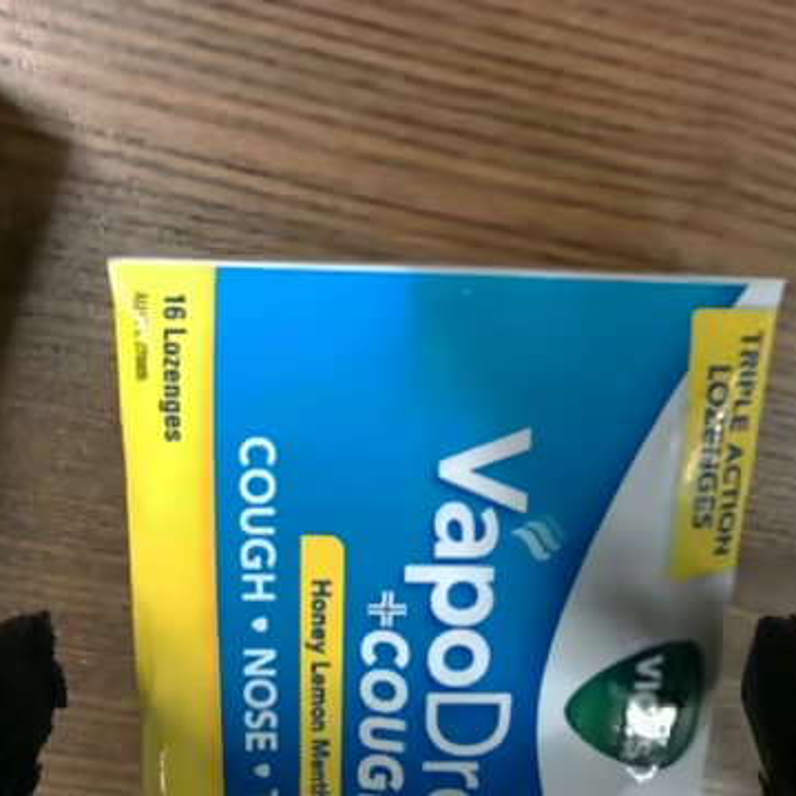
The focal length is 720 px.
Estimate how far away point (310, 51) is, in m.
0.106
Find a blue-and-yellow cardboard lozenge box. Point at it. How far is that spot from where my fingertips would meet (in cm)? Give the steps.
Where the fingertips would meet: pixel (400, 654), depth ≈ 9.5 cm
Blue-and-yellow cardboard lozenge box: pixel (441, 443), depth ≈ 8.7 cm
Ahead = object depth - fingertip depth = 8.7 - 9.5 = -0.8 cm
Right of the fingertips ≈ 0.5 cm
Down from the fingertips ≈ -2.8 cm
Distance = sqrt(ahead^2 + right^2 + down^2) = sqrt((-0.8)^2 + 0.5^2 + (-2.8)^2) = 3.0 cm
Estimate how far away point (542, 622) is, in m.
0.092
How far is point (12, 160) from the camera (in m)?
0.106
